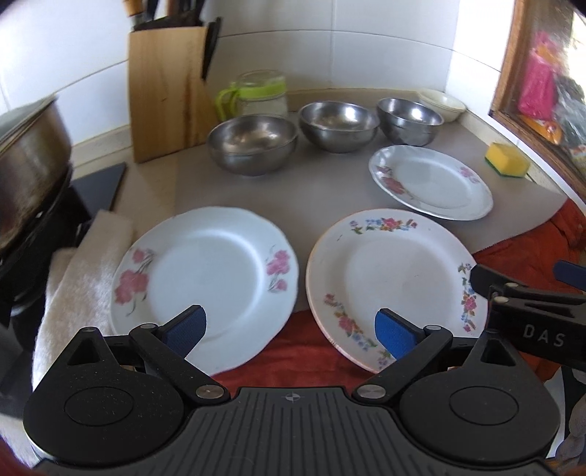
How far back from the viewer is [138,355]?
82 mm

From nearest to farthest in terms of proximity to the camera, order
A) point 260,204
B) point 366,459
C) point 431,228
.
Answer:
1. point 366,459
2. point 431,228
3. point 260,204

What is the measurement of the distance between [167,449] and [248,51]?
0.529 meters

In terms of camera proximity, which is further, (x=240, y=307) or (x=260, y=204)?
(x=260, y=204)

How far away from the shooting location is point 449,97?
19.86 inches

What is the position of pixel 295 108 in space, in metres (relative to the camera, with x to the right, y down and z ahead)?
(0.004, -0.273, 0.493)

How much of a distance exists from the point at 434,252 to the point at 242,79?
360mm

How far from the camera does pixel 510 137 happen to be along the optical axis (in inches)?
15.68

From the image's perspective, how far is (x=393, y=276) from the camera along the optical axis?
0.791 ft

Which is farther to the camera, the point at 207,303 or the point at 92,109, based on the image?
the point at 92,109

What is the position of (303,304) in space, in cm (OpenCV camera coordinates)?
(0.9, 4.9, 22.8)

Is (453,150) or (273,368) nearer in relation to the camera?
(273,368)

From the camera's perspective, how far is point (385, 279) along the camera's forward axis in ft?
0.784

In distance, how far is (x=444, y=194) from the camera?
1.037ft

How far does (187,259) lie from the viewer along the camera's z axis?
25.5 centimetres

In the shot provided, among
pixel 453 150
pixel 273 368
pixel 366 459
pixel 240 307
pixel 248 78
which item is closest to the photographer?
pixel 366 459

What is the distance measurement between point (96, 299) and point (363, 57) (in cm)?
60.2

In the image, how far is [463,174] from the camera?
339 millimetres

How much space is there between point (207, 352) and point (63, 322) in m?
0.156

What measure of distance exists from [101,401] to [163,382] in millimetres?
19

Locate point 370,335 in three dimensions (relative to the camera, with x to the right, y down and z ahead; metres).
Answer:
(0.061, 0.071, 0.204)

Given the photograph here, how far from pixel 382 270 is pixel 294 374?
4.85 inches

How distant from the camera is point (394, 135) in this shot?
1.266ft
